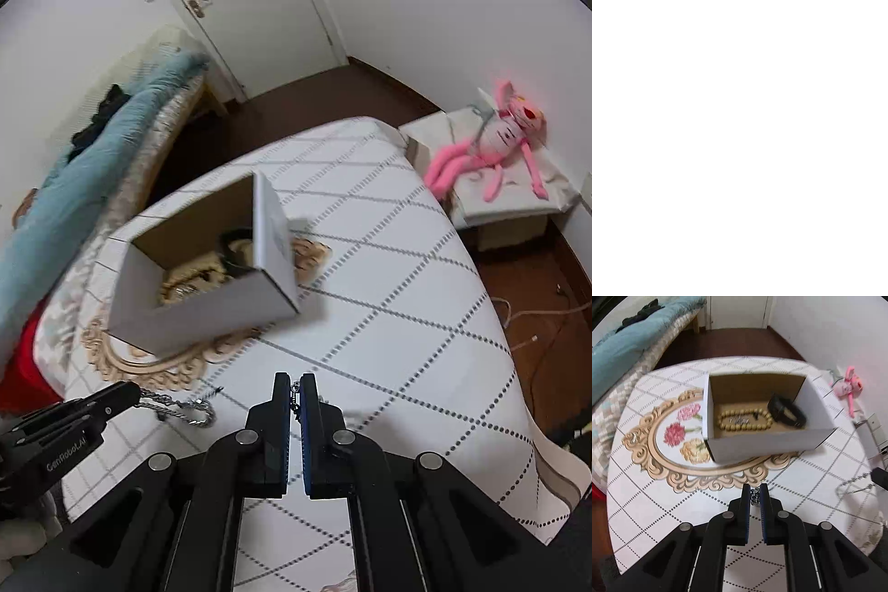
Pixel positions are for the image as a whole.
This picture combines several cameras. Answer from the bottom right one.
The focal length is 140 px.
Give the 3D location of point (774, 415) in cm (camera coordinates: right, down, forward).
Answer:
(5.9, -5.0, 23.5)

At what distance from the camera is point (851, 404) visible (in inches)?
22.86

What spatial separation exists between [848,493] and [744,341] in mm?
1706

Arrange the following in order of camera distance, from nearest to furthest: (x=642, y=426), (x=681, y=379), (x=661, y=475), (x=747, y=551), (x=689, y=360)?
(x=747, y=551)
(x=661, y=475)
(x=642, y=426)
(x=681, y=379)
(x=689, y=360)

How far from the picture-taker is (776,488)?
19.1 centimetres

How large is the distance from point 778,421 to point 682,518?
221mm

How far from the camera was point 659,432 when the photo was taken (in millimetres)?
227

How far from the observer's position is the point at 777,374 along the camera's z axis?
0.208 meters

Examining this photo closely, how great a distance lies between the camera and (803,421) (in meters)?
0.233

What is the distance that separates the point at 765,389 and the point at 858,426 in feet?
2.553

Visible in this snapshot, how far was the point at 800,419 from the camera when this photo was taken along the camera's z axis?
0.779 feet

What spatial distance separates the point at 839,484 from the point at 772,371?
30.3cm

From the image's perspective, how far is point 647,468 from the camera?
0.197 meters

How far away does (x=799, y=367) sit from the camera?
13.38 inches

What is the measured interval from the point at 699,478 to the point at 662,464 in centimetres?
6.9

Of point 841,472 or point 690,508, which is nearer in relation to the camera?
point 690,508

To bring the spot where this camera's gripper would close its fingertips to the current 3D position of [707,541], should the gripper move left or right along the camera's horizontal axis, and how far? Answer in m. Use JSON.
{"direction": "left", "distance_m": 0.029}

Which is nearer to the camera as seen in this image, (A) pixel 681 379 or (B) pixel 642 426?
(B) pixel 642 426

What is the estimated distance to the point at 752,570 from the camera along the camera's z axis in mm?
134

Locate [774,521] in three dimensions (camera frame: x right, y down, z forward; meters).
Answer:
(0.019, 0.045, 0.070)

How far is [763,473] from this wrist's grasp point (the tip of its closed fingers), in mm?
77

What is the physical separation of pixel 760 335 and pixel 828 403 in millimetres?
1779

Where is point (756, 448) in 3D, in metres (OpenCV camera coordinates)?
(0.022, 0.007, 0.186)

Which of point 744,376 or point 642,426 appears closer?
point 744,376

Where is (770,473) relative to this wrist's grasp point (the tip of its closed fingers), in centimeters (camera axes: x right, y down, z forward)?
(3.3, 0.3, 7.3)

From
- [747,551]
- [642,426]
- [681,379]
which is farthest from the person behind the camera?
[681,379]

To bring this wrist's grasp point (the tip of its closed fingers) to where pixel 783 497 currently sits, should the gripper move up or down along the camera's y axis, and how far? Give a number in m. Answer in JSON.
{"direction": "down", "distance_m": 0.037}
